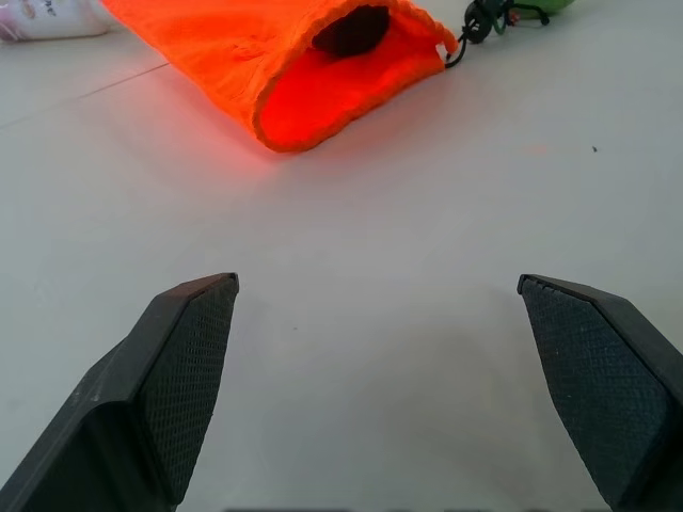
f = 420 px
I'd like the distance from the camera to point <217, 324>. (in cm) Format: JSON Answer: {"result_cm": 8.8}
How far into the scene is point <21, 20>, counting from the camera in cm? Format: JSON Answer: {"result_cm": 33.8}
Tell me the distance from the viewpoint to point <607, 461>. (in cm) Format: JSON Answer: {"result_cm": 6.9}
